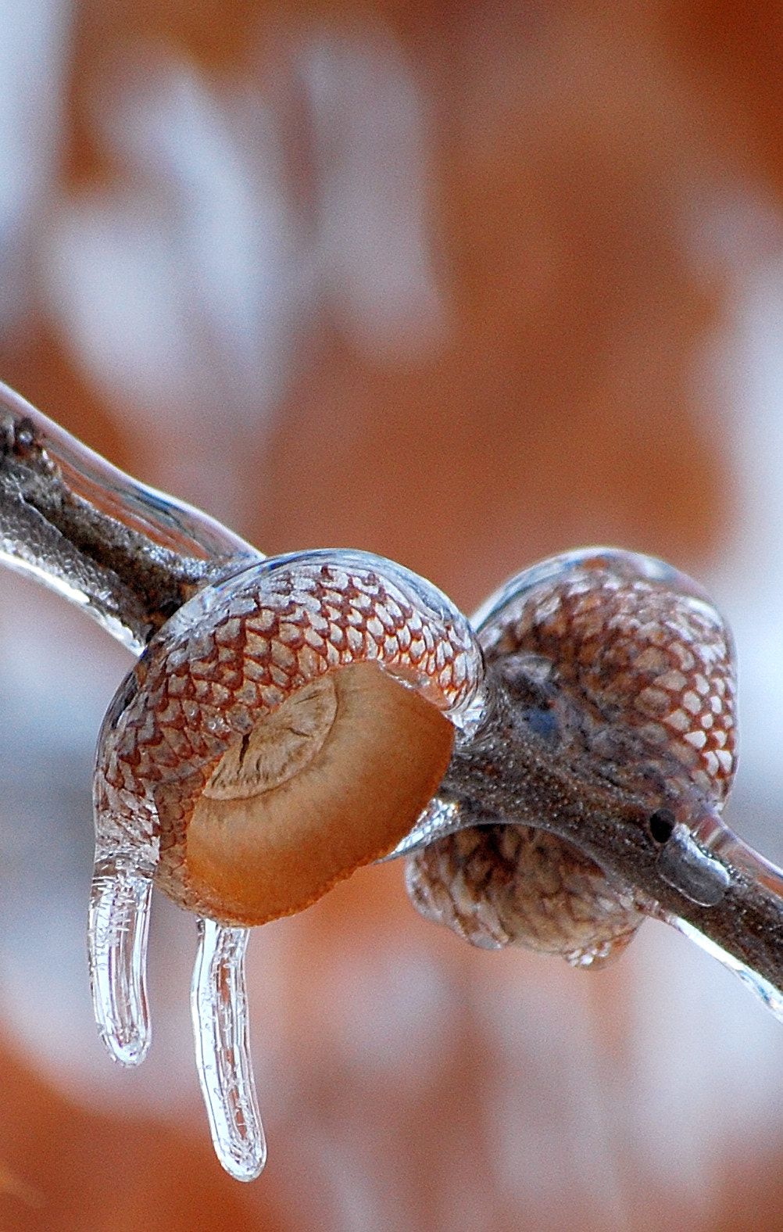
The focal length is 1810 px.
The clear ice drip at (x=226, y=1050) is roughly 2 mm across.
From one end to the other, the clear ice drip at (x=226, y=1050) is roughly 10 mm.
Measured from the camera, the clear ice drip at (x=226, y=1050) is 73 mm away.
